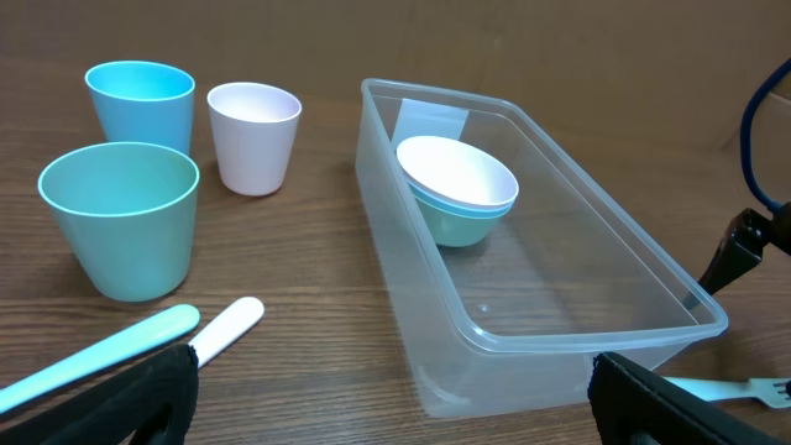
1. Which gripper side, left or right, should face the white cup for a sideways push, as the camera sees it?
left
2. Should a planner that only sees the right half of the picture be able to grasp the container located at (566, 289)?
yes
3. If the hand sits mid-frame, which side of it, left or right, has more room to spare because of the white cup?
right
